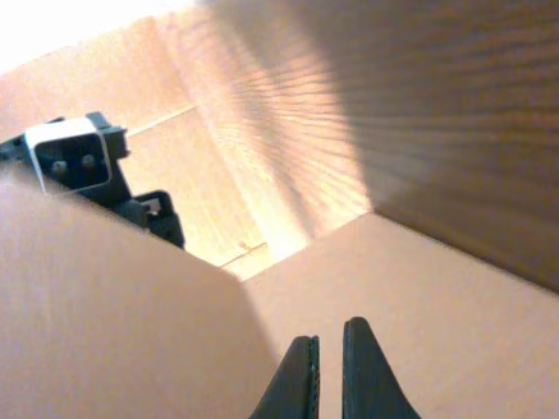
excess range of point (17, 109) relative to point (480, 73) = 77 centimetres
range to point (307, 341) = 9 centimetres
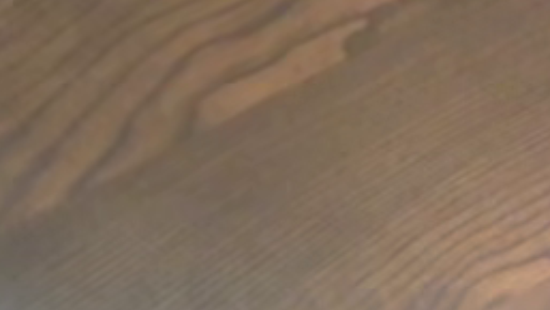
range to point (304, 161) = 42 centimetres
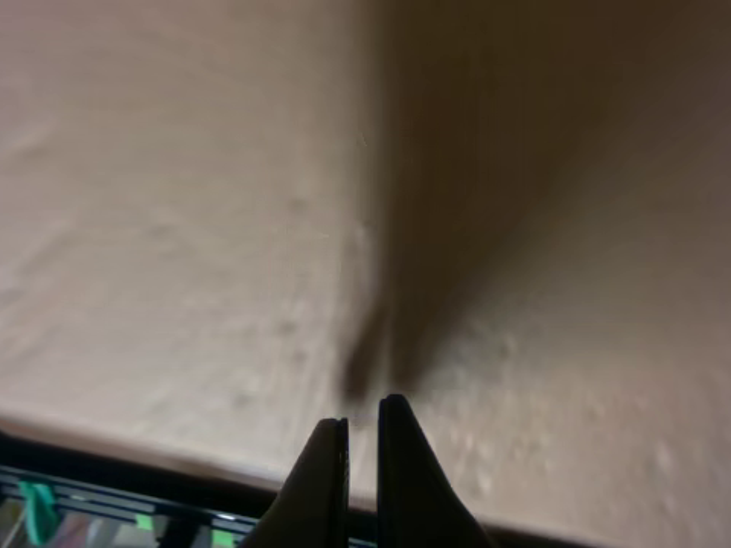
range to point (171, 233) = 10 centimetres
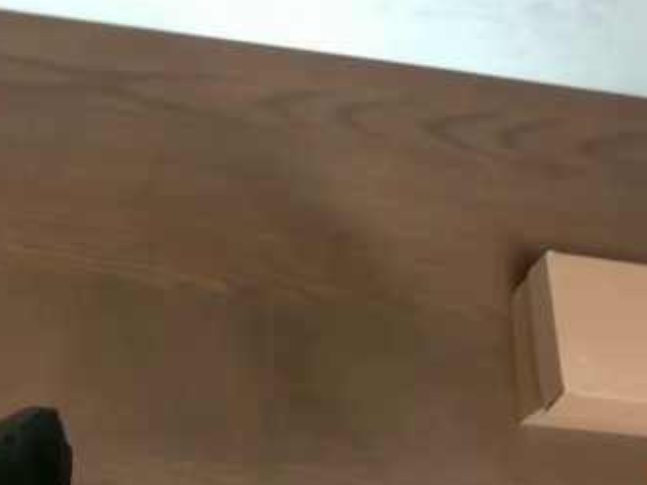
range to point (104, 108) = 75 centimetres
